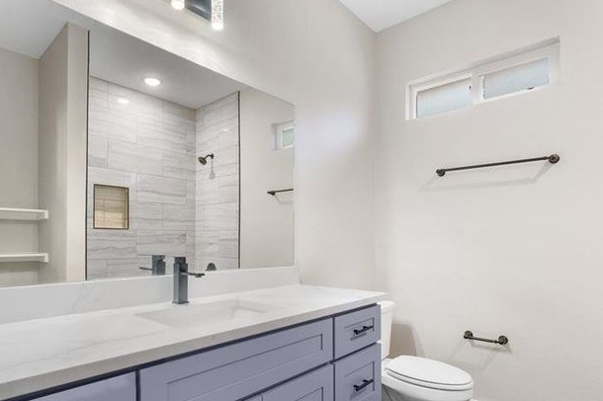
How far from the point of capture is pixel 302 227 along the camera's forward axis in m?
2.07

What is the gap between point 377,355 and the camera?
5.24 ft

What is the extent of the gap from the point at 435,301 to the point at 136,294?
1.82 metres

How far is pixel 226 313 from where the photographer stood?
1439mm

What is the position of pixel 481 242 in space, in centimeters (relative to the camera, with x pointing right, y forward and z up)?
(107, 222, -26)

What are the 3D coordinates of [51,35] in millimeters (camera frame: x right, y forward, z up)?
(-797, 1221, 519)

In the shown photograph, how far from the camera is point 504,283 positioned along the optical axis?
212 cm

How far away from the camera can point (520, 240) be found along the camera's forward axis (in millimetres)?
2091

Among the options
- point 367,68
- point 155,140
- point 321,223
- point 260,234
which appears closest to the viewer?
point 155,140

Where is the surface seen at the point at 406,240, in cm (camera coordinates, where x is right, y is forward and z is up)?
(71, 251, -29)

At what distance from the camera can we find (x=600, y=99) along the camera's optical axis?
1.94 meters

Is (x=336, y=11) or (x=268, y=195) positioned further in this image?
(x=336, y=11)

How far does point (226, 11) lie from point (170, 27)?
0.34 m

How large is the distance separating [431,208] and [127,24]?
1.92 metres

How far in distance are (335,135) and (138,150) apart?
1283mm

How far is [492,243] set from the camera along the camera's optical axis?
2.18 meters

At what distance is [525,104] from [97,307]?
233 centimetres

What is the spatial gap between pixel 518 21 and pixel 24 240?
103 inches

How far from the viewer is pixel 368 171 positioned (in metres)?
2.67

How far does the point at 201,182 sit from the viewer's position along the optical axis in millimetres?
1631

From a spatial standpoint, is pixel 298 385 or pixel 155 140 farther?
pixel 155 140

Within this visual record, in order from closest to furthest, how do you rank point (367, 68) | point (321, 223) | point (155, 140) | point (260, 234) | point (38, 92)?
point (38, 92)
point (155, 140)
point (260, 234)
point (321, 223)
point (367, 68)

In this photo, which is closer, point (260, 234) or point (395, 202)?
point (260, 234)
